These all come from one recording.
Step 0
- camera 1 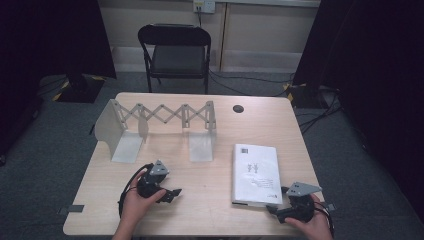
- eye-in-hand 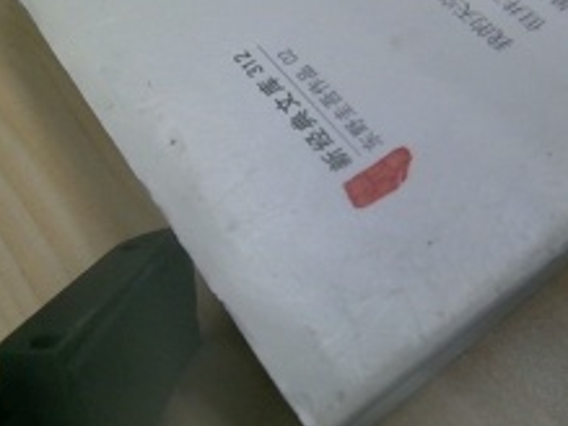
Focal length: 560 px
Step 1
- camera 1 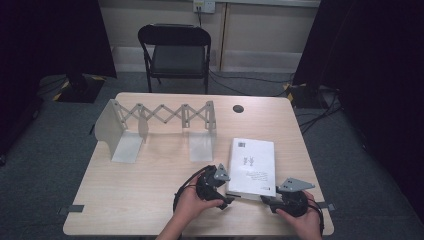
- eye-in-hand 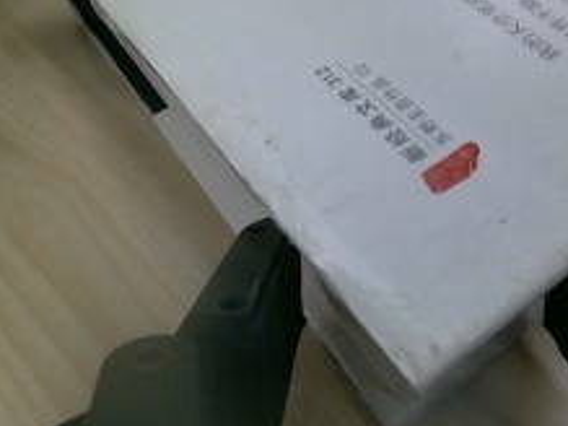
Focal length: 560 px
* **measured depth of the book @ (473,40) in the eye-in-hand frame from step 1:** 8.3 centimeters
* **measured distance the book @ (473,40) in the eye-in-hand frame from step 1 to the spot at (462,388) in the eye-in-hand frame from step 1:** 6.8 centimeters
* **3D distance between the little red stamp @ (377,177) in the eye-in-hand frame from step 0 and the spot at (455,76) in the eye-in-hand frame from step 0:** 2.2 centimeters
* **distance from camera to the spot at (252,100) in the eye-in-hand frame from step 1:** 8.7 centimeters
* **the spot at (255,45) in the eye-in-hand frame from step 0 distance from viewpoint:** 9.6 centimeters
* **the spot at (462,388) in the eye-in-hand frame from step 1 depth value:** 11.0 centimeters
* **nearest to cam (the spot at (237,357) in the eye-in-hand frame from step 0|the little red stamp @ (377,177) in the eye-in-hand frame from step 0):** the little red stamp @ (377,177) in the eye-in-hand frame from step 0
